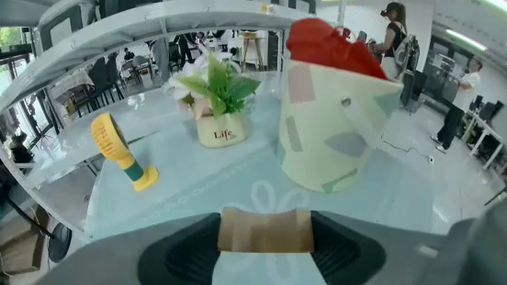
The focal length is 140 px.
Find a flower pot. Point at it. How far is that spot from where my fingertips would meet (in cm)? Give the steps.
Where the fingertips would meet: pixel (274, 209), depth ≈ 11.0 cm
Flower pot: pixel (227, 129), depth ≈ 29.2 cm
Forward = object depth − fingertip depth = 29.2 − 11.0 = 18.2 cm
Right of the fingertips ≈ -8.9 cm
Down from the fingertips ≈ -9.0 cm
Total distance = √(forward² + right² + down²) = √(18.2² + (-8.9)² + (-9.0)²) = 22.2 cm
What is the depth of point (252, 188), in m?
0.23
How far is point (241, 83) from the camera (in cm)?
24.8
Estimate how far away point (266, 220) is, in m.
0.09
